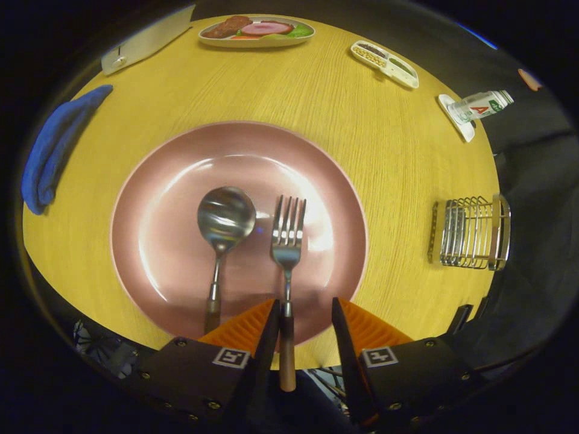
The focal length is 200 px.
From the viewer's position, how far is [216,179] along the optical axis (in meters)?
0.153

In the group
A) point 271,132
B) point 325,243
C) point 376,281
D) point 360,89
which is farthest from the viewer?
point 360,89

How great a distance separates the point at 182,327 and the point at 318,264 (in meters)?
0.137

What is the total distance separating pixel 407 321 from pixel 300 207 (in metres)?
0.242

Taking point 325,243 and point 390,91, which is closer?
point 325,243

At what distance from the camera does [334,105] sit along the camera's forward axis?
20.4 centimetres

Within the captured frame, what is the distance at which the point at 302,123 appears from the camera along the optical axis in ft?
0.621

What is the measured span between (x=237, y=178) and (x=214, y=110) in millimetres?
101

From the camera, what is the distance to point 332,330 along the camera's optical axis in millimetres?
179

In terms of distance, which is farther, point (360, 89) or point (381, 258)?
point (360, 89)

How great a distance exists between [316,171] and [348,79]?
21.1 centimetres

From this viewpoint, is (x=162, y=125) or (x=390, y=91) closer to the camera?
(x=162, y=125)

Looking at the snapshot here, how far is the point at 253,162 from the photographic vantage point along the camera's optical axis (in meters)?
0.159

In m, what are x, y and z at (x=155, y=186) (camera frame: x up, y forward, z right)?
(0.029, 0.132, -0.110)

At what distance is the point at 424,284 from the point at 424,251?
0.185 ft

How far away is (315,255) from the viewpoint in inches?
6.52

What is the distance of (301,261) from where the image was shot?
164mm

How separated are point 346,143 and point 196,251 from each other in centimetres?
19.2

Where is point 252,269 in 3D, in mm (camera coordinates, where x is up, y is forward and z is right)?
(-49, 155, -31)

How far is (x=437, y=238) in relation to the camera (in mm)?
207

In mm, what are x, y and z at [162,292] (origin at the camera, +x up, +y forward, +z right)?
(-70, 130, -109)

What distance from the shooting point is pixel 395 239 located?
0.666 feet

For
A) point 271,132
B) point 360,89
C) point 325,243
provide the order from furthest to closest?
1. point 360,89
2. point 325,243
3. point 271,132
